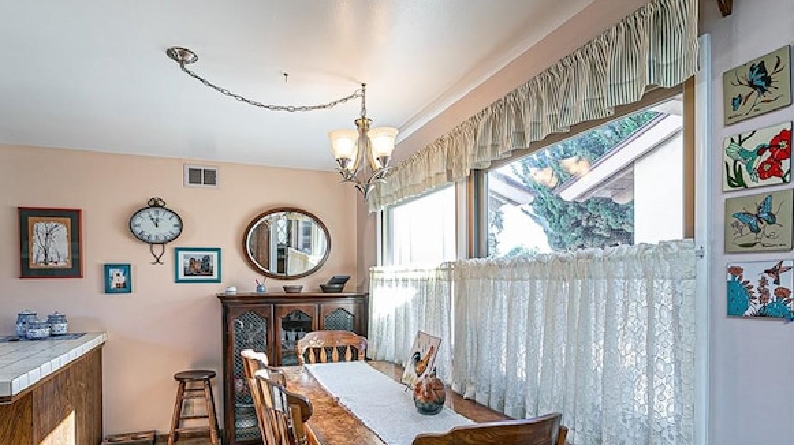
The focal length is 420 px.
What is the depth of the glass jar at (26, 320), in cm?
314.5
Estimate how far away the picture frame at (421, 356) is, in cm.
202.7
